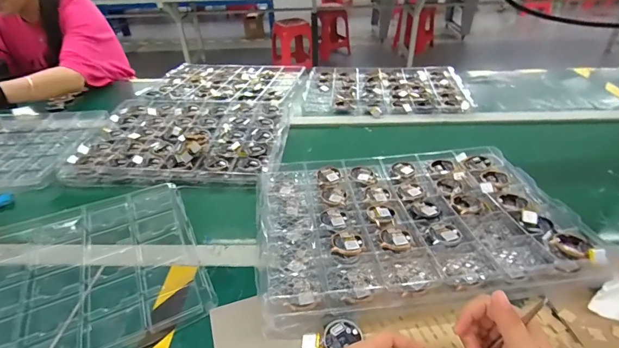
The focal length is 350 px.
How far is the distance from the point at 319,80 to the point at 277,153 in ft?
1.433

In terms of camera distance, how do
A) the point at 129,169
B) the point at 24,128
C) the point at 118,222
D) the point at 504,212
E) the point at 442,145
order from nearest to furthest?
the point at 504,212 → the point at 118,222 → the point at 129,169 → the point at 442,145 → the point at 24,128

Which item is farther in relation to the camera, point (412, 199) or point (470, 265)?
point (412, 199)

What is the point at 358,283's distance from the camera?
17.08 inches

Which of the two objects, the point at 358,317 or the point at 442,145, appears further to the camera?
the point at 442,145

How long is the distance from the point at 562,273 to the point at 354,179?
12.52 inches

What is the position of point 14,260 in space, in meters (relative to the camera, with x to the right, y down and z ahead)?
(-0.436, 0.129, 0.517)

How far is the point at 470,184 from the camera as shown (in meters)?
0.588

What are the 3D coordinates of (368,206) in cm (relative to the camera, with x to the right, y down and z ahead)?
(9.3, 5.1, 55.5)

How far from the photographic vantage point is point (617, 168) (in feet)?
2.190

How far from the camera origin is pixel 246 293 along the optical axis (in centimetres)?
46.8

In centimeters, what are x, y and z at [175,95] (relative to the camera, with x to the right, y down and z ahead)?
(-38.0, -22.3, 100.6)

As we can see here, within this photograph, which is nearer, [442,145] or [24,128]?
[442,145]

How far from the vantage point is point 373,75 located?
1093 mm

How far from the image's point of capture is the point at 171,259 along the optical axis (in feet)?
1.689

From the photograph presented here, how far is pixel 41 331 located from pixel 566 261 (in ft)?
2.170

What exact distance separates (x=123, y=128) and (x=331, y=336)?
70.3 centimetres

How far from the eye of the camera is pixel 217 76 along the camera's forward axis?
44.91 inches

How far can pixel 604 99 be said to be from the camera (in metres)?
1.018

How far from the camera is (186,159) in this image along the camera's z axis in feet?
2.333

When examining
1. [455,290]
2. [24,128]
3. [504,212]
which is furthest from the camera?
[24,128]

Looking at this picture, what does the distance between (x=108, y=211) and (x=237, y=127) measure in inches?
13.10

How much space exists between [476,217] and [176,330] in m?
0.452
